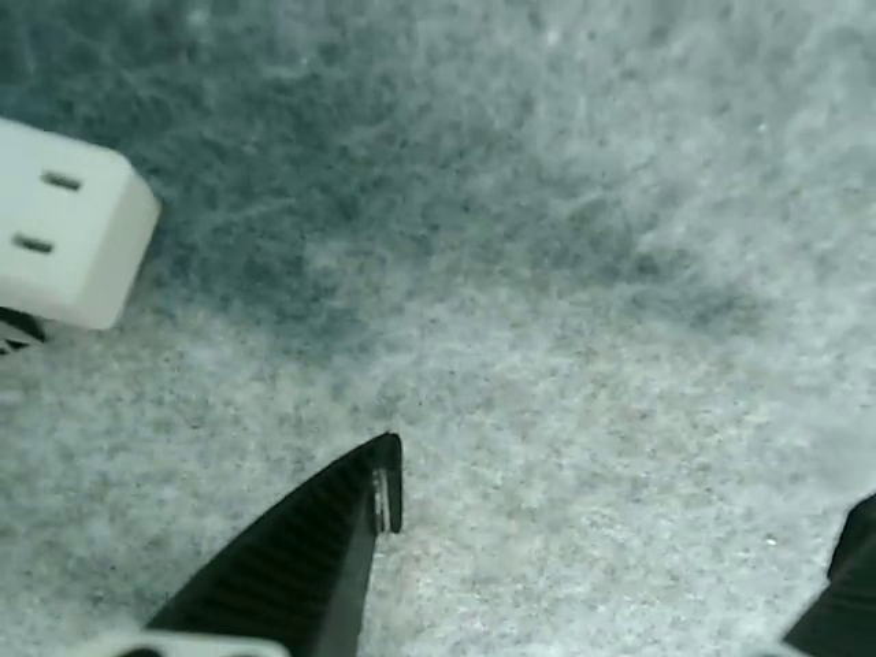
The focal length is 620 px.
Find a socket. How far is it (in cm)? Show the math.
Pixel: (62, 240)
Edges: (38, 316), (86, 142)
Size in pixels = √((86 − 38)² + (316 − 142)²) = 180 px
Actual size ≈ 3.0 cm
Distance = focal length × actual size ÷ size in pixels = 620 × 3.0 ÷ 180 = 10.3 cm
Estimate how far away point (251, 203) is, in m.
0.12
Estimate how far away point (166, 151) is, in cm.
11.7
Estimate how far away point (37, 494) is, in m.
0.15
